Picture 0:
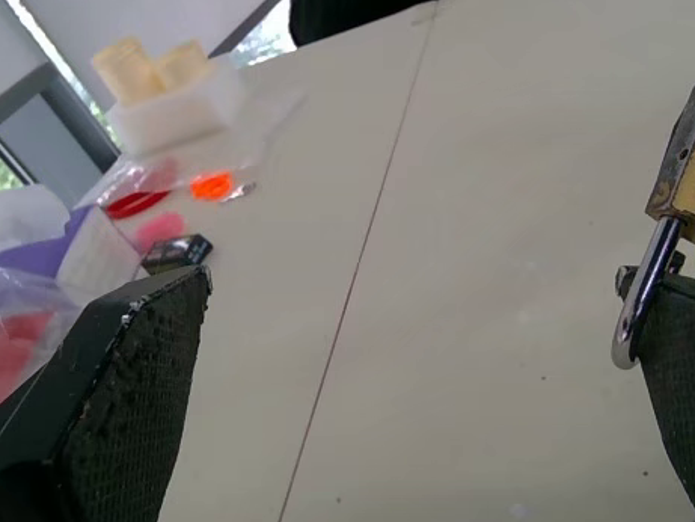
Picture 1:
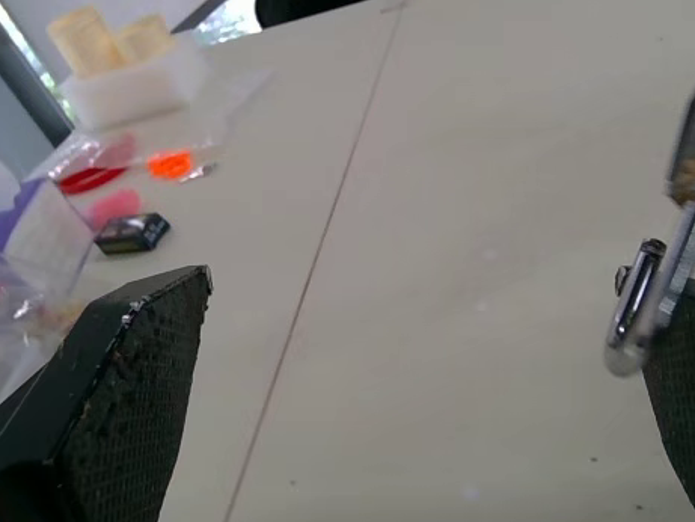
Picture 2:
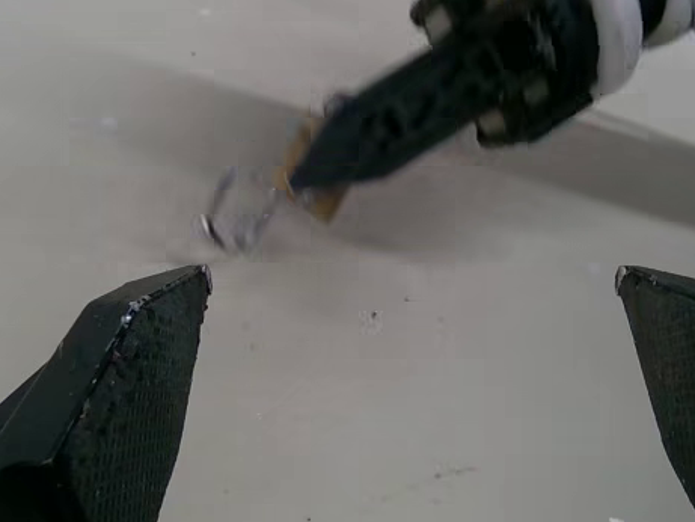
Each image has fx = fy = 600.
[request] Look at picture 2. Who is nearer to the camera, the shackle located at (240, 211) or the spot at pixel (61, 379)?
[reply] The spot at pixel (61, 379)
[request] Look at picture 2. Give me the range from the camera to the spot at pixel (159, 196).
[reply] 18.8 cm
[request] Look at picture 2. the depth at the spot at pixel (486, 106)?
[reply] 16.4 cm
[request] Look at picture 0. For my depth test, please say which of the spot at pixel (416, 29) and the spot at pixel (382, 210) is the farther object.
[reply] The spot at pixel (416, 29)
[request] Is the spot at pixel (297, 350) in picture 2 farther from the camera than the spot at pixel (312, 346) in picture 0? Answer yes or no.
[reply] No
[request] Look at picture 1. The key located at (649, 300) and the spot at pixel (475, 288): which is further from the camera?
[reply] The spot at pixel (475, 288)
